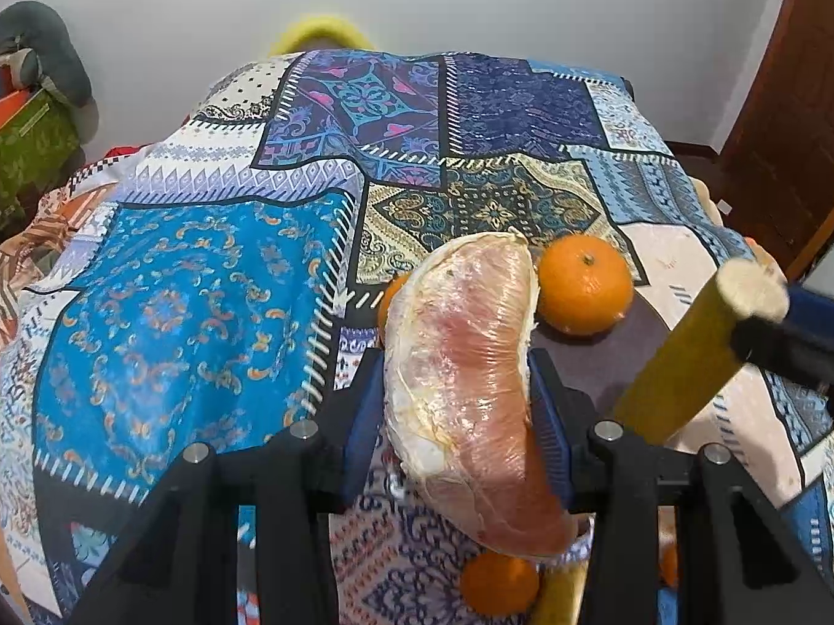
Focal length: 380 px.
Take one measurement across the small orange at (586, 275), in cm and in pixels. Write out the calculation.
Real span: about 6.4 cm
Opposite edges: (586, 235), (586, 336)
Span in the image = 336 - 235 = 101 px
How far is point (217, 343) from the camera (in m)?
0.188
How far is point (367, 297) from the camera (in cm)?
25.1
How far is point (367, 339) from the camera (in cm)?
22.6
